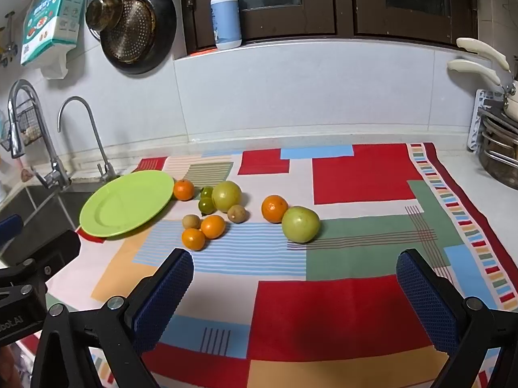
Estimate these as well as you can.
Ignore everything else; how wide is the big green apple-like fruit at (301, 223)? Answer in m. My estimate is 0.049 metres.
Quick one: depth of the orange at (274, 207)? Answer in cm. Maybe 34.9 centimetres.
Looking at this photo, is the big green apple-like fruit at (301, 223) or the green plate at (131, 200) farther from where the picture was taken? The green plate is deeper.
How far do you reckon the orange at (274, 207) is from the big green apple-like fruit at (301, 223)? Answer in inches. 2.3 inches or so.
